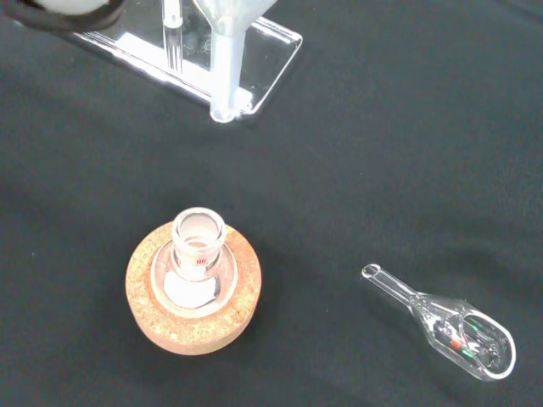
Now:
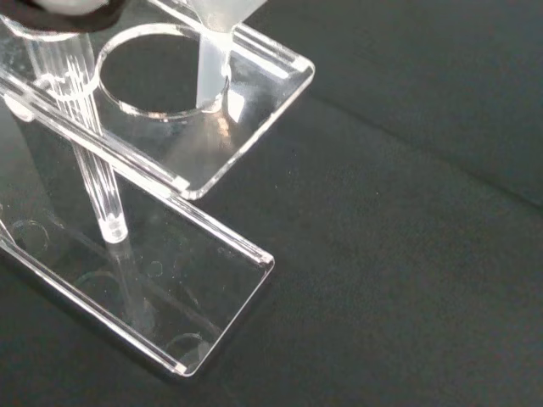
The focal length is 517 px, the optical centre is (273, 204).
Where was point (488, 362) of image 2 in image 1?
[470, 100]
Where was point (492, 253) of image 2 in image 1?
[468, 32]
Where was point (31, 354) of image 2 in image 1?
[127, 103]
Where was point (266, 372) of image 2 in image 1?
[307, 112]
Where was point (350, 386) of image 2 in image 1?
[371, 118]
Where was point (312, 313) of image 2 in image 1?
[336, 74]
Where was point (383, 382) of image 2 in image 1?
[395, 115]
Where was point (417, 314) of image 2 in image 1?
[415, 72]
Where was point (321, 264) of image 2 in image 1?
[338, 43]
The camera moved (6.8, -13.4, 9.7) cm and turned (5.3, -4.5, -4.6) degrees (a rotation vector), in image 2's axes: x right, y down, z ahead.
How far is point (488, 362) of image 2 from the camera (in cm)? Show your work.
In image 1: (470, 100)
Lens distortion: small
Corrected for the turn = (470, 100) rotated by (-5.3, 4.5, 4.6) degrees = (521, 164)
Parallax in y = 164 - 362 = -198 px
Pixels from centre = 164 - 204 = -40 px
Depth = (focal length * move down - pixels from centre * move ahead) / parallax = (517 * (-13.4) - (-40) * 9.7) / (-198) = (-6927.8 - (-388)) / (-198) = -6539.8 / (-198) = 33.0 cm
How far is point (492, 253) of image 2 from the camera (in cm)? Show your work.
In image 1: (468, 32)
Lens distortion: small
Corrected for the turn = (468, 32) rotated by (-5.3, 4.5, 4.6) degrees = (522, 97)
Parallax in y = 97 - 253 = -156 px
Pixels from centre = 97 - 204 = -107 px
Depth = (focal length * move down - pixels from centre * move ahead) / parallax = (517 * (-13.4) - (-107) * 9.7) / (-156) = (-6927.8 - (-1037.9)) / (-156) = -5889.9 / (-156) = 37.8 cm
